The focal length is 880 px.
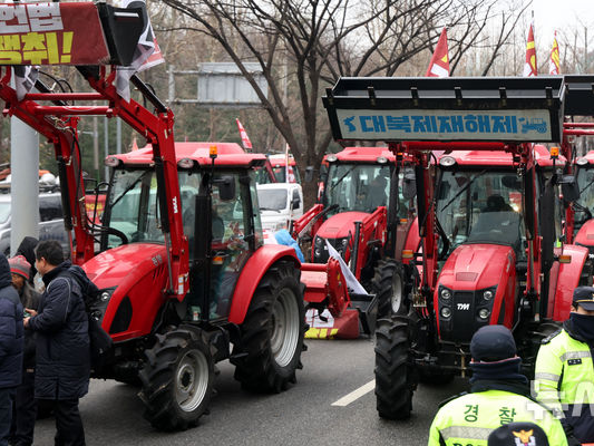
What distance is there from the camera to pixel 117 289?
777 cm

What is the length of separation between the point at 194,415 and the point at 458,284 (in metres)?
2.72

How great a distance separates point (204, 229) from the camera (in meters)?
8.59

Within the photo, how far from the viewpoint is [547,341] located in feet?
18.1

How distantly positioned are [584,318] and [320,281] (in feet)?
19.4

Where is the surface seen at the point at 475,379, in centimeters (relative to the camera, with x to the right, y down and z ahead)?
(81, 72, 402)

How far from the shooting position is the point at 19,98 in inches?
304

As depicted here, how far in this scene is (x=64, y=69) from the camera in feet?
84.9

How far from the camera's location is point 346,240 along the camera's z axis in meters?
13.7

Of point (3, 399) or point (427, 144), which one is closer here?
point (3, 399)

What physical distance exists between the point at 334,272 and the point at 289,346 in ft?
4.47

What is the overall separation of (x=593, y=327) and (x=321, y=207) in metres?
9.74

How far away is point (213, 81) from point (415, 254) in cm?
1535

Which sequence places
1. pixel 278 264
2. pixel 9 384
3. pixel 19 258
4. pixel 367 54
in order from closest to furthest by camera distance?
pixel 9 384 → pixel 19 258 → pixel 278 264 → pixel 367 54

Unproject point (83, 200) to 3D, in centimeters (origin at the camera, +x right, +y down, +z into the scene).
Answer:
(-212, -23, 882)

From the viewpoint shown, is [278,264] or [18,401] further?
[278,264]

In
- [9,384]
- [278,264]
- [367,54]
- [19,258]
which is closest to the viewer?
[9,384]

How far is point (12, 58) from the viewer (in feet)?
23.0

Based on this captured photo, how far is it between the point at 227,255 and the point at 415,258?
7.35 feet

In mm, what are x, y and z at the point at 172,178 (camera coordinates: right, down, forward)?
(-1159, -409, 8236)

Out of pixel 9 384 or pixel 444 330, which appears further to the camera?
pixel 444 330

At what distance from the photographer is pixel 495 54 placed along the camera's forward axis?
2196cm

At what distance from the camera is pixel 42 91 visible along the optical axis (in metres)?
8.35
